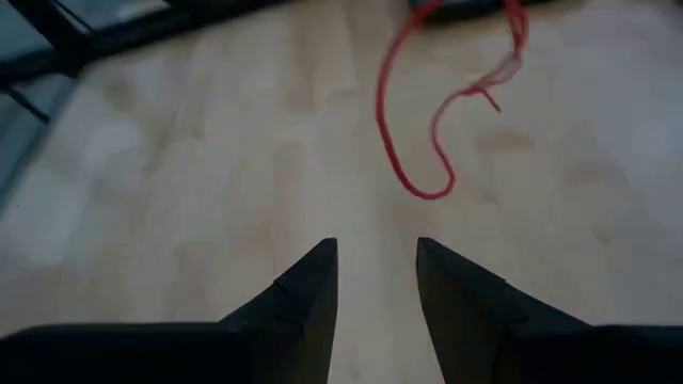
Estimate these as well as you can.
Of pixel (57,261) and pixel (340,252), nearest the camera position is pixel (340,252).
Comparing pixel (488,116) with pixel (316,80), the nearer to the camera is pixel (488,116).
The picture puts pixel (217,287) at a depth of 26.4 cm.
Weighing pixel (68,156) against pixel (572,157) for camera distance, the nearer is pixel (572,157).
